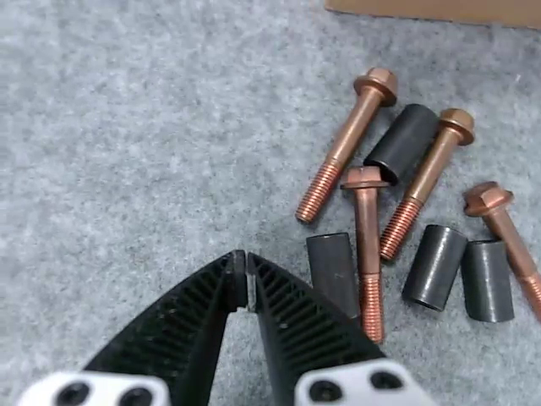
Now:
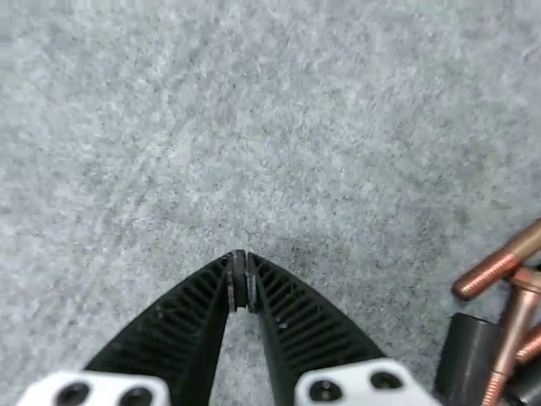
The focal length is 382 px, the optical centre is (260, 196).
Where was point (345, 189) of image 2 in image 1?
[152, 171]
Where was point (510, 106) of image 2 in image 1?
[276, 28]
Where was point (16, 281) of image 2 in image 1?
out of view
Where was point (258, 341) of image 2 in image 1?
hidden
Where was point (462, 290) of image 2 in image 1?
[303, 215]
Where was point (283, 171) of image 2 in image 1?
[82, 180]
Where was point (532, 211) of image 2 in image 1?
[341, 115]
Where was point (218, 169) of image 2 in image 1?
[14, 207]
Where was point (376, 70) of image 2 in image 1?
[132, 47]
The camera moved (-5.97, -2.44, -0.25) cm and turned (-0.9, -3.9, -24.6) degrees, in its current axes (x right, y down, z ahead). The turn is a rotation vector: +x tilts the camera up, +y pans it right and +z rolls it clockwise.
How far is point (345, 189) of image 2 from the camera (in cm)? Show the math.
Same point in image 1: (152, 171)
Lens distortion: small
Corrected for the turn = (152, 171) rotated by (0.9, 3.9, 24.6) degrees = (200, 129)
Parallax in x = 200 − 345 = -145 px
Pixels from centre = 200 − 260 = -60 px
Depth = (focal length × move right − pixels from centre × move ahead) ÷ parallax = (382 × (-5.97) − (-60) × (-0.25)) ÷ (-145) = (-2280.54 − 15) ÷ (-145) = -2295.54 ÷ (-145) = 15.8 cm
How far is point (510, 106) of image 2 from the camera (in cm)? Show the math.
Same point in image 1: (276, 28)
Lens distortion: small
Corrected for the turn = (276, 28) rotated by (0.9, 3.9, 24.6) degrees = (373, 47)
Parallax in x = 373 − 510 = -137 px
Pixels from centre = 373 − 260 = 113 px
Depth = (focal length × move right − pixels from centre × move ahead) ÷ parallax = (382 × (-5.97) − 113 × (-0.25)) ÷ (-137) = (-2280.54 − (-28.25)) ÷ (-137) = -2252.29 ÷ (-137) = 16.4 cm
